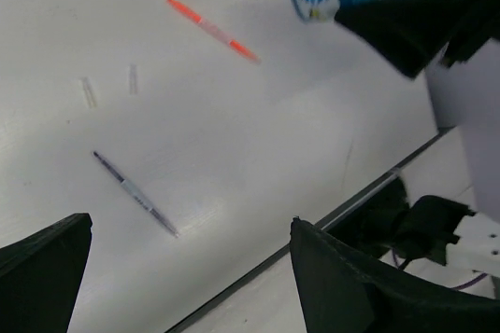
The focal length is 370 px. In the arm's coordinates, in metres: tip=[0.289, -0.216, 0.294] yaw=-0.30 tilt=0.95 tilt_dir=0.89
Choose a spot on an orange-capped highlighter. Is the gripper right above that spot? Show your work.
Orange-capped highlighter: pixel (206, 25)
Going straight down, the gripper lands at: (79, 192)
Offset right in the picture ≈ 0.151 m
Offset up in the picture ≈ 0.207 m
Picture right, in the arm's axes = (cos(yaw), sin(yaw)) = (cos(-0.30), sin(-0.30)) = (0.955, -0.296)
Picture up, in the arm's axes = (-sin(yaw), cos(yaw)) = (0.296, 0.955)
Move = offset right × picture right + offset up × picture up = 0.151 × (0.955, -0.296) + 0.207 × (0.296, 0.955) = (0.205, 0.153) m
New position = tip + move = (0.289, -0.216) + (0.205, 0.153) = (0.494, -0.063) m
Length of the move = √(0.205² + 0.153²) = 0.256 m
Lined up (within 0.02 m)? 0.256 ≥ 0.02, so no
